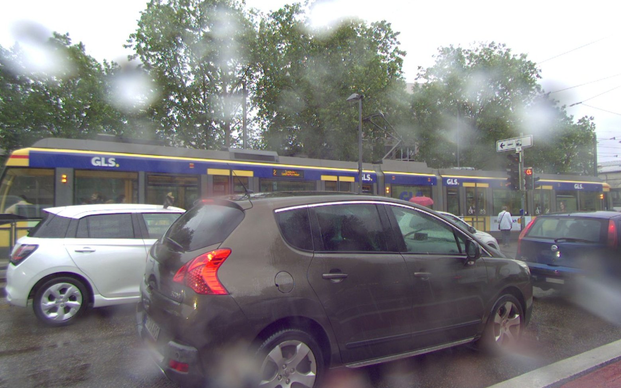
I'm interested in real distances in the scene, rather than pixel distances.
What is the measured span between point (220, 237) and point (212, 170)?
31.8 feet

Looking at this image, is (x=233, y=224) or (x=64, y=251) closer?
(x=233, y=224)

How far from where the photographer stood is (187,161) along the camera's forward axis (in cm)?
1159

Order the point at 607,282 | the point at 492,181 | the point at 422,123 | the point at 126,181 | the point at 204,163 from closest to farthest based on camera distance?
1. the point at 607,282
2. the point at 126,181
3. the point at 204,163
4. the point at 492,181
5. the point at 422,123

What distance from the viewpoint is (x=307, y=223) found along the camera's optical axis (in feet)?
9.72

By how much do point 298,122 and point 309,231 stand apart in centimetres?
3379

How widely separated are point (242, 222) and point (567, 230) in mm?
5728

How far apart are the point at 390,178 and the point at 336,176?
268 centimetres

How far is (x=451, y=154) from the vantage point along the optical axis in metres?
46.9

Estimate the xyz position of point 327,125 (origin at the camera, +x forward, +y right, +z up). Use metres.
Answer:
(32.82, 1.37, 5.47)

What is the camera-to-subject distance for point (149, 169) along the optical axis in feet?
36.0

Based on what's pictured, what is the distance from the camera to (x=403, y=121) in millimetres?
49081

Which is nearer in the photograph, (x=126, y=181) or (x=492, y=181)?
(x=126, y=181)

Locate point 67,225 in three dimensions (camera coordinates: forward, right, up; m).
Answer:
(4.93, -3.16, -0.39)

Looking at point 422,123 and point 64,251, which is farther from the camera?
point 422,123

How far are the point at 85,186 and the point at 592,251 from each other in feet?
35.9

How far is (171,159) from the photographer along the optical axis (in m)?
11.3

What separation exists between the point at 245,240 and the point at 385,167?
14.1 m

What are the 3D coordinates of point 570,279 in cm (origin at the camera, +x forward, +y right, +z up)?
(621, 396, -126)

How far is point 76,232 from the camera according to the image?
4.97m

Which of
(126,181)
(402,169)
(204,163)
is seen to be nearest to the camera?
(126,181)

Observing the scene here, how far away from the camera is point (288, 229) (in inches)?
110

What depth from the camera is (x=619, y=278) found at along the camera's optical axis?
5854 mm
